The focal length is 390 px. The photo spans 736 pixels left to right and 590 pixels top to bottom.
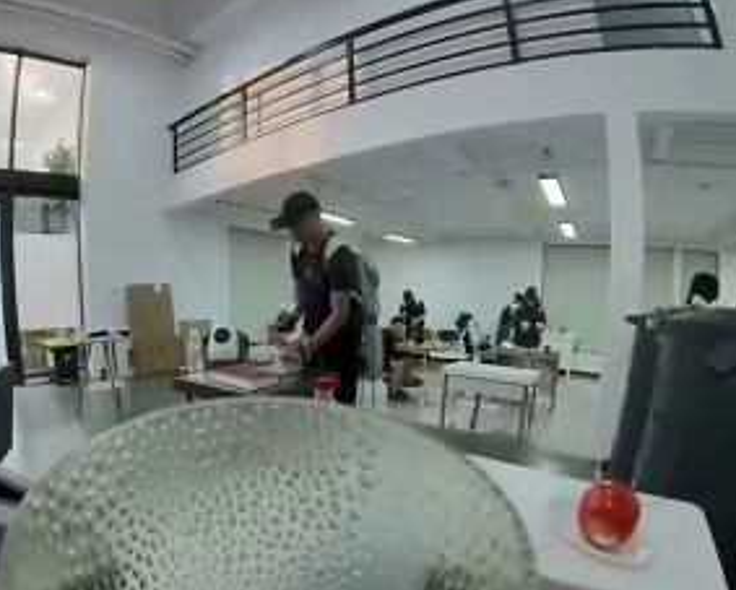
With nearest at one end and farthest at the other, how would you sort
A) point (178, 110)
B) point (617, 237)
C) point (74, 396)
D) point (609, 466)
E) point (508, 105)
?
point (609, 466)
point (617, 237)
point (508, 105)
point (74, 396)
point (178, 110)

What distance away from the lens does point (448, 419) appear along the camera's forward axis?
11.114 ft

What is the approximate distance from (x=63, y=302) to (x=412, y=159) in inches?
185.33

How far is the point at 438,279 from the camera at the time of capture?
6501mm

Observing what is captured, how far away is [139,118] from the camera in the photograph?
5.04 meters

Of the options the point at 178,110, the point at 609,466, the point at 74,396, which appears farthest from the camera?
the point at 178,110

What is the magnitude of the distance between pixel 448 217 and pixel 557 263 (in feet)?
6.05

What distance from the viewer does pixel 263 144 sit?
4.40 meters

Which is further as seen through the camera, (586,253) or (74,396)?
(586,253)

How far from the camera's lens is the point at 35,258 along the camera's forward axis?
4024 millimetres

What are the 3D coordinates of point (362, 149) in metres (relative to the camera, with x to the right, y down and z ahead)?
(-0.019, -1.354, 3.712)

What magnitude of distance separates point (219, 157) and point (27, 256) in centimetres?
284.8

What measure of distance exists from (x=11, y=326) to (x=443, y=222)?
6.14m

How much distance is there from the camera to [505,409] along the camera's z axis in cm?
317.3

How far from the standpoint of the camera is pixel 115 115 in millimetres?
4741

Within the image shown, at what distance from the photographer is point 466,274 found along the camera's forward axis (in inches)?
250.33

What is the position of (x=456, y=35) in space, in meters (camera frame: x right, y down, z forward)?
(0.830, -2.237, 3.282)

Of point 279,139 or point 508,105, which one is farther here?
point 279,139

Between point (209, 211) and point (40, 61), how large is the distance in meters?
3.35

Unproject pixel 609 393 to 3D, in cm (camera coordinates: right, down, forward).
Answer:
(166.7, 59.8, 254.1)

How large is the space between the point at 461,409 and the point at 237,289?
14.001ft

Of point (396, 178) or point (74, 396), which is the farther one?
point (396, 178)

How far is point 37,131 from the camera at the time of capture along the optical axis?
3.99 metres
